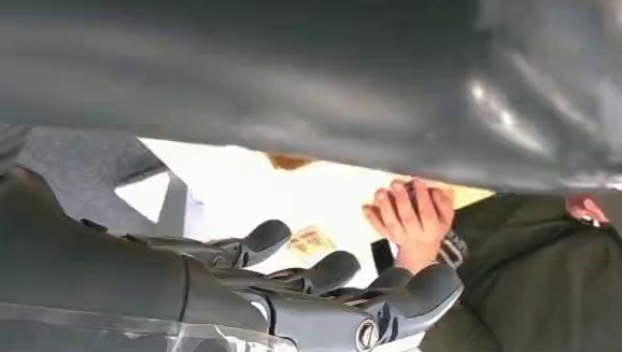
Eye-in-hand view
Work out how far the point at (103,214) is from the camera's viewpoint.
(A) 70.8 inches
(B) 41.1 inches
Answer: A
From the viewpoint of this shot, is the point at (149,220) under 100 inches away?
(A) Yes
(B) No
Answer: A
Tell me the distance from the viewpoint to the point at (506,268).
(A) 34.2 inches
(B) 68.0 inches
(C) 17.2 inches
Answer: A
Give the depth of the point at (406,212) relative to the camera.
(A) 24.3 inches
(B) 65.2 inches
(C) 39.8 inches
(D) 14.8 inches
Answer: A
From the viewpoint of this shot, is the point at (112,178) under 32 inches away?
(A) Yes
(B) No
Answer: B
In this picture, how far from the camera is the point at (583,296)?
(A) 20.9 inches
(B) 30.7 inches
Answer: B
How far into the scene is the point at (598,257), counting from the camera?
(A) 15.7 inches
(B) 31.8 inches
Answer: B
